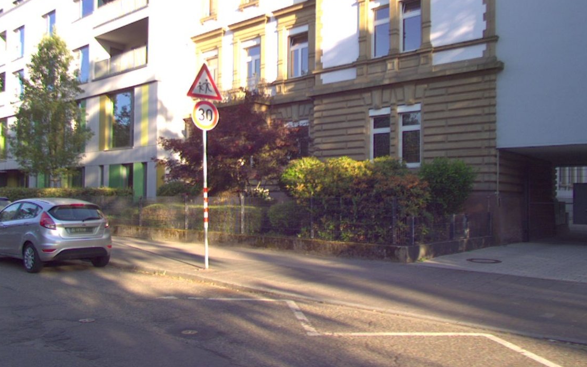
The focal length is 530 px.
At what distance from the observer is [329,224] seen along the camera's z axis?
1301cm

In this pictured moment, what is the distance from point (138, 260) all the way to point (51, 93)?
17.1 m

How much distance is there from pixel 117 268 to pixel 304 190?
4.95 metres

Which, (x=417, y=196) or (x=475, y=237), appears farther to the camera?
(x=475, y=237)

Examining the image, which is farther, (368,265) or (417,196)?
(417,196)

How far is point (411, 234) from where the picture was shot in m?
11.9

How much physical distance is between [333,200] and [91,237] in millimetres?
5730

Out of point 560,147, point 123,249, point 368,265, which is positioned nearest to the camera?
point 368,265

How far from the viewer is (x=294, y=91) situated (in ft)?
70.6

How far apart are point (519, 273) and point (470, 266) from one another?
1.12 m

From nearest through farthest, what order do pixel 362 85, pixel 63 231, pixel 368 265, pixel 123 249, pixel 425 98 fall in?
pixel 63 231 < pixel 368 265 < pixel 123 249 < pixel 425 98 < pixel 362 85

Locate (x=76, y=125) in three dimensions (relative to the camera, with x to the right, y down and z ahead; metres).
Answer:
(-11.27, -2.93, 27.06)

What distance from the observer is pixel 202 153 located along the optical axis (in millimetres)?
15637

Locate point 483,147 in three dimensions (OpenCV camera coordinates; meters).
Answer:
(5.73, -1.06, 16.11)

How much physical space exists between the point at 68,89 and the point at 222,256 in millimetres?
21715

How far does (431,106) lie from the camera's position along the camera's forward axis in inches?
676

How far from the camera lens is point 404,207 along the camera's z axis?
39.2ft

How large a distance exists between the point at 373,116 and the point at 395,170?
18.0 ft

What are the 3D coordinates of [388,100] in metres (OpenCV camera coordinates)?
(3.26, -2.76, 18.19)

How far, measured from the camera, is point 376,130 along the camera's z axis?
18734 mm

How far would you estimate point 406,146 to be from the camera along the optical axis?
60.2 feet

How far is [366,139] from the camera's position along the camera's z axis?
61.6 feet

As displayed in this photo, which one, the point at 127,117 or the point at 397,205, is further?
the point at 127,117
